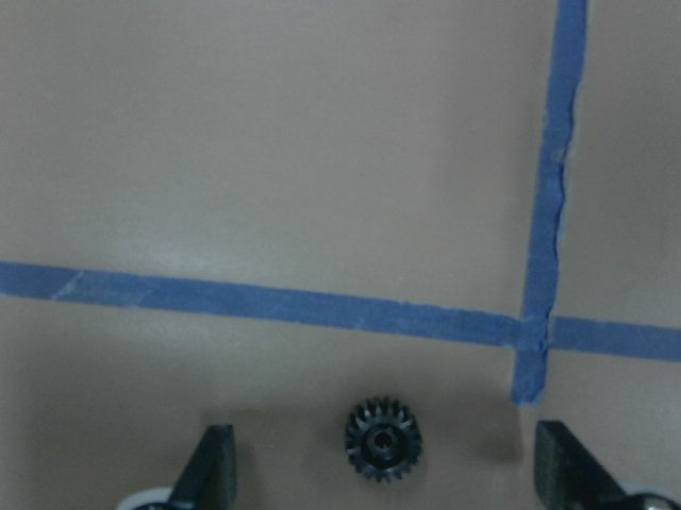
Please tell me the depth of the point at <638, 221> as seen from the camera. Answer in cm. 14.8
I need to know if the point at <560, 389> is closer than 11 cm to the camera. No
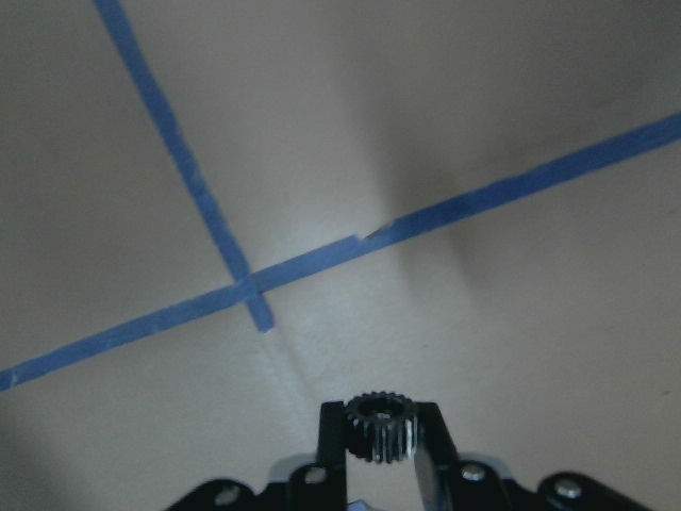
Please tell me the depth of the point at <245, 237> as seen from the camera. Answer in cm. 21.5
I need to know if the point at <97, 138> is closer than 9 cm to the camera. No
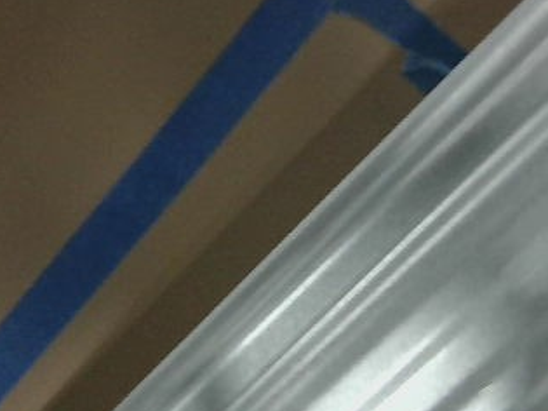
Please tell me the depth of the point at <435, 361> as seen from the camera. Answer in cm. 14.8
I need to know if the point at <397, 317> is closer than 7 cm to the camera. No
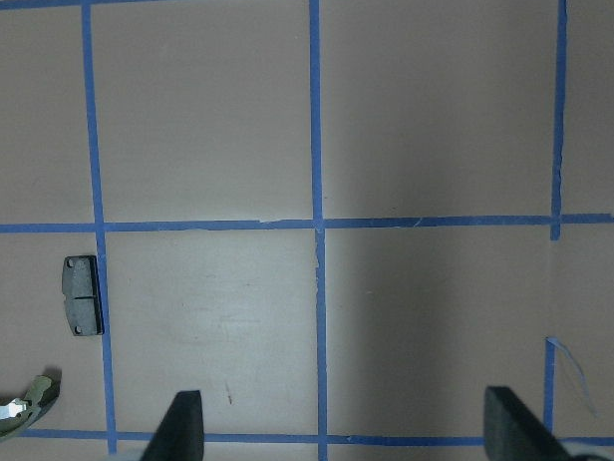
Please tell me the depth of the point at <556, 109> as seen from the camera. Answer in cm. 46.3
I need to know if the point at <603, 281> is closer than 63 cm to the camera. Yes
